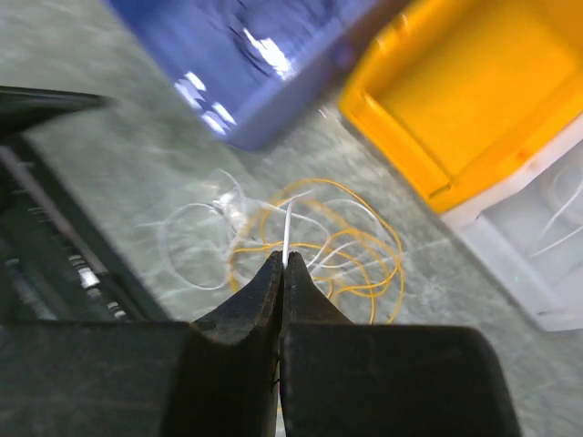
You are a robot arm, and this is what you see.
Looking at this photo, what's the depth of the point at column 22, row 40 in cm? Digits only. 35.5
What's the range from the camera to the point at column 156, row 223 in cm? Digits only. 34.5
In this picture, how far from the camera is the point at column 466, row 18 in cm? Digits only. 29.3
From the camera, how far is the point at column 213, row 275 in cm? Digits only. 33.9
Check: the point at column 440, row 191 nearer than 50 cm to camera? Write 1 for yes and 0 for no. 1
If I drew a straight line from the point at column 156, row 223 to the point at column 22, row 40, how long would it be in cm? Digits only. 23.0
